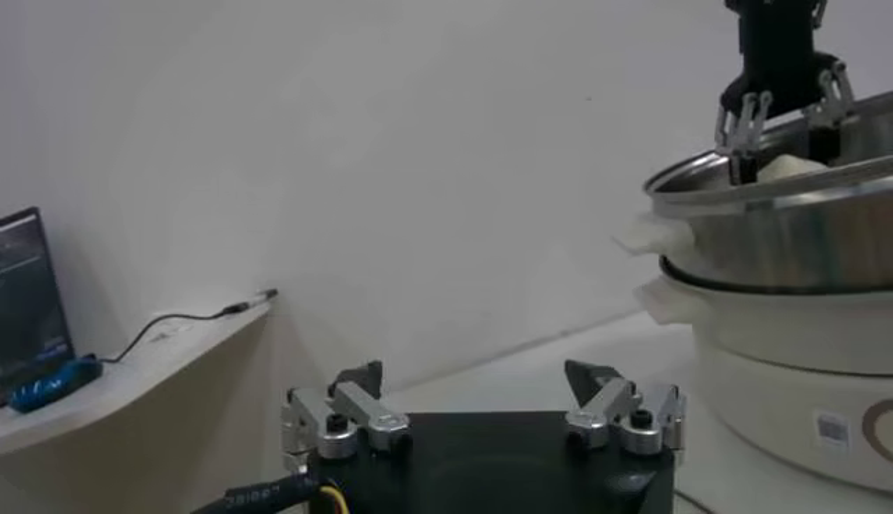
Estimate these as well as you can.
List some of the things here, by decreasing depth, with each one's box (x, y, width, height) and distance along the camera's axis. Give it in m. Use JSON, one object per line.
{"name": "black monitor", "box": [0, 208, 74, 196], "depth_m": 0.672}
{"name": "blue computer mouse", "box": [8, 355, 95, 58], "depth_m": 0.494}
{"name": "metal steamer pot", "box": [615, 94, 278, 201], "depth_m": 0.250}

